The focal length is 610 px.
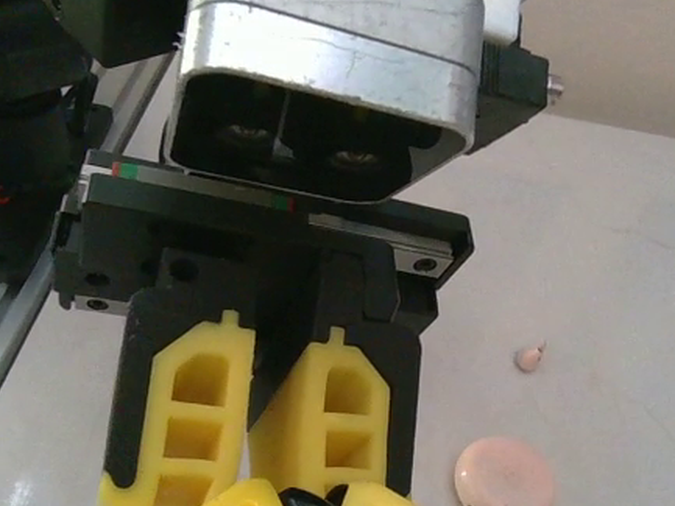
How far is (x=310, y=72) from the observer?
77 mm

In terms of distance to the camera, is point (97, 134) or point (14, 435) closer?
point (14, 435)

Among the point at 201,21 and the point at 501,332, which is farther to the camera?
the point at 501,332

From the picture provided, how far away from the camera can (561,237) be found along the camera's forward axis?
494 mm

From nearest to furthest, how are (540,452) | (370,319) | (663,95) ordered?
(370,319) < (540,452) < (663,95)

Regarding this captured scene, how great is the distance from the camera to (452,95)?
0.273 ft

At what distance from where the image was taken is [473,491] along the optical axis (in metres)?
0.296

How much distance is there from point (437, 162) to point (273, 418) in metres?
0.074

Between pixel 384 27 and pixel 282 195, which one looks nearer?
pixel 384 27

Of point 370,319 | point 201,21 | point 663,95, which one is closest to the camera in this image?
point 201,21

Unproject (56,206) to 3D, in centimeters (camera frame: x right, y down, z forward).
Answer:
(-18.7, -3.1, 40.1)

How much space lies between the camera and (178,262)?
0.126 meters

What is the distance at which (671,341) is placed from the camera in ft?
1.397

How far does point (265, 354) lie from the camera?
0.154 metres

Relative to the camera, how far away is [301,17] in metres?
0.077

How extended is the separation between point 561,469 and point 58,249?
0.969ft

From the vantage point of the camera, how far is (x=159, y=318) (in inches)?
4.64

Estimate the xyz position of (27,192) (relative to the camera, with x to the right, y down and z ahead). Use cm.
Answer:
(-20.4, -4.0, 39.5)

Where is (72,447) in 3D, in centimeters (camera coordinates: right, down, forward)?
(-13.1, 9.6, 28.9)

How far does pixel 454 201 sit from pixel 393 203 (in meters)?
0.357

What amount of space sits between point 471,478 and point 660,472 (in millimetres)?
123

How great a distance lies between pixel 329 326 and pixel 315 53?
0.217 ft

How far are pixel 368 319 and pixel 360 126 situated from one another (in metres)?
0.057
